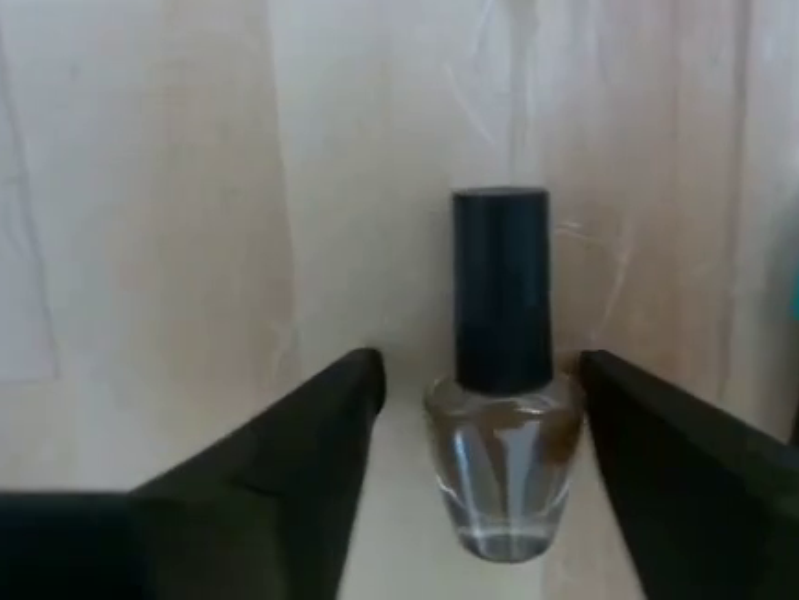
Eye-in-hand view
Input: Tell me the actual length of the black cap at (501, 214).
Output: Probably 2.9 cm.
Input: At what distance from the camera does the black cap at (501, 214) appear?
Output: It's 8.2 cm away.
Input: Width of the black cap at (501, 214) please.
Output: The black cap at (501, 214): about 1.3 cm.
